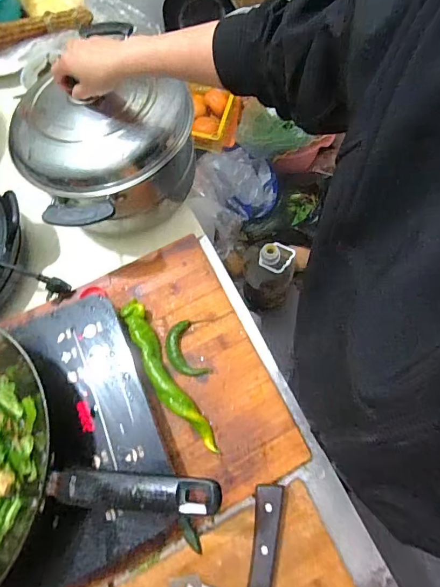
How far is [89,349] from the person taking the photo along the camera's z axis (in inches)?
22.74

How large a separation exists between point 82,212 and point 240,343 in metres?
0.290

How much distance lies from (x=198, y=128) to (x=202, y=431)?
101.6cm

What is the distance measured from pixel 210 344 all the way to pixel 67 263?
30.0 cm

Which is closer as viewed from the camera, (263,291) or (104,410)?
(104,410)

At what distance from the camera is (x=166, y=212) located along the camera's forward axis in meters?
0.719

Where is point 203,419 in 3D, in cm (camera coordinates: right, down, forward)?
(-2.0, 15.5, 57.4)

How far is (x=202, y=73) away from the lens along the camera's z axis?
0.410m

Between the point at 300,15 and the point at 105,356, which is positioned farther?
the point at 105,356

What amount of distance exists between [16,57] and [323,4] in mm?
805

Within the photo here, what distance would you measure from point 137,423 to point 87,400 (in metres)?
0.072

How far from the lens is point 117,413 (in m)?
0.549

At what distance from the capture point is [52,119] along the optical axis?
54.2 cm

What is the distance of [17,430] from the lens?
51.5 centimetres

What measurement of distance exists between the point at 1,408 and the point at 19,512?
0.360 feet

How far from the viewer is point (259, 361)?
61.2 cm

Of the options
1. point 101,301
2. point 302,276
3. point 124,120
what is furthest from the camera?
point 302,276

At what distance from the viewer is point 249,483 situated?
1.865 ft

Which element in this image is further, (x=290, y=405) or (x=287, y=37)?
(x=290, y=405)

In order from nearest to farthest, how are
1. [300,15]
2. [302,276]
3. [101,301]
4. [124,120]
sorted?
[300,15], [124,120], [101,301], [302,276]

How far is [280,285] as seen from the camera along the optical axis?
1.469 metres

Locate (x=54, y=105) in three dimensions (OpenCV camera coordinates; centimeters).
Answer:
(-23.6, -27.3, 55.0)

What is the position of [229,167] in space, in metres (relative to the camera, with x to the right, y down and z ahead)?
(0.035, -0.432, 1.321)
